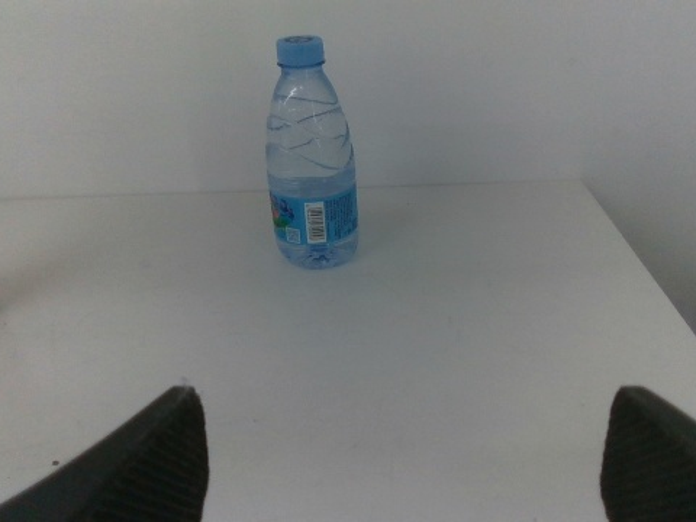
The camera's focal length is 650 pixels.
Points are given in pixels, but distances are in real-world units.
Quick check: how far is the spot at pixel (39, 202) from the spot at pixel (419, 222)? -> around 36.7 cm
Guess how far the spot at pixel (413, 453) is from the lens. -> around 33.6 cm
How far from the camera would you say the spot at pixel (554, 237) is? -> around 54.0 cm
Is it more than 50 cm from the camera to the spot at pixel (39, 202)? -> yes
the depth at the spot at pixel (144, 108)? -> around 60.2 cm
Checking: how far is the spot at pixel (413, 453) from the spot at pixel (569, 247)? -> around 26.1 cm
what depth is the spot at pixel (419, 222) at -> around 57.1 cm
